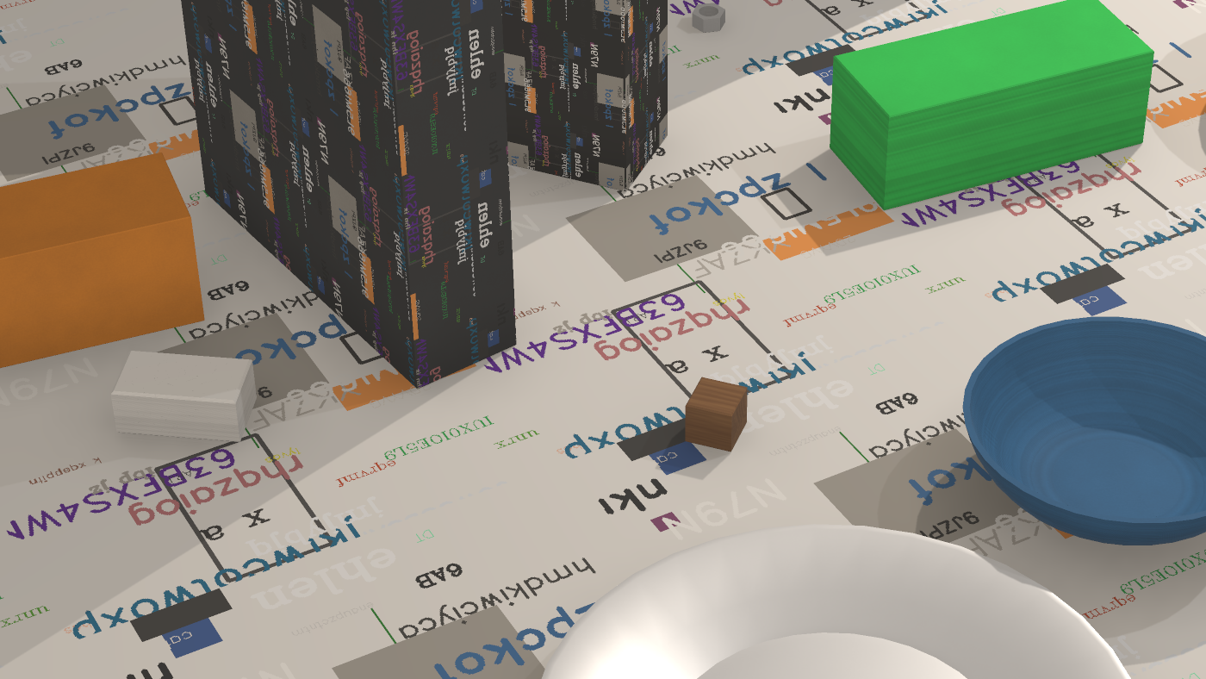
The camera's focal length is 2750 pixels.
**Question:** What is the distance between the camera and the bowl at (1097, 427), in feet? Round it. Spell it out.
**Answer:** four feet

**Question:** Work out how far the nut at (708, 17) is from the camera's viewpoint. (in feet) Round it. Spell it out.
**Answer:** five feet

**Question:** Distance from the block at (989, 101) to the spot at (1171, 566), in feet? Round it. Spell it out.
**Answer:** one foot

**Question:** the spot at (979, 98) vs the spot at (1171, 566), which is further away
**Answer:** the spot at (979, 98)

